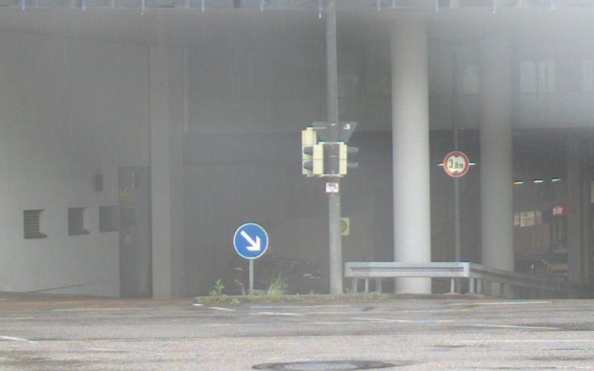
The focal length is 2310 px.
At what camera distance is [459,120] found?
5865 centimetres

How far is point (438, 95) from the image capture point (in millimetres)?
50060

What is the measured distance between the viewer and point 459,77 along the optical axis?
58.6 meters

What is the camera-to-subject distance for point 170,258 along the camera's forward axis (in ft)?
197

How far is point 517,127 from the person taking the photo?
57286 millimetres

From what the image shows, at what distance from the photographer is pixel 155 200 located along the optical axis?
59276mm
